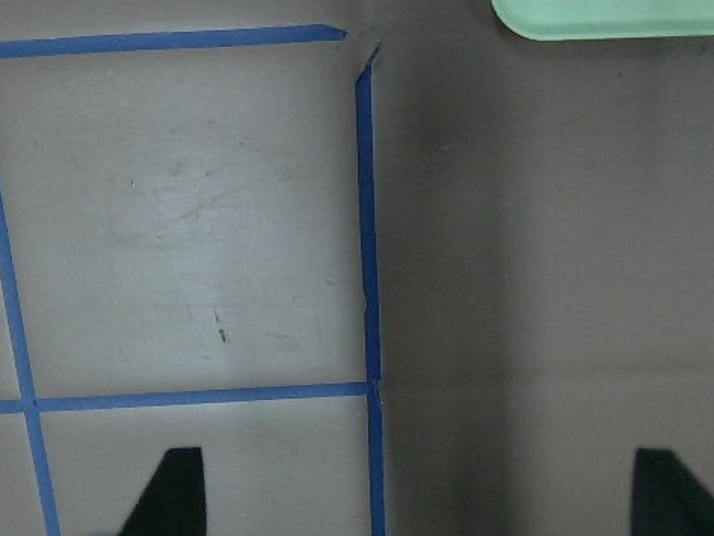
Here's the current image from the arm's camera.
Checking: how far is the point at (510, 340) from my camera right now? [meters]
0.487 m.
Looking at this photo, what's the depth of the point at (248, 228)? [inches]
18.1 in.
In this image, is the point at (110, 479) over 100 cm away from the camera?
No.
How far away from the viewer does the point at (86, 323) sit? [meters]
0.474 m.
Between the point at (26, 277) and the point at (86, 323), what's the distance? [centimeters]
5.0 cm.
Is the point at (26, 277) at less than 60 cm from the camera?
Yes.
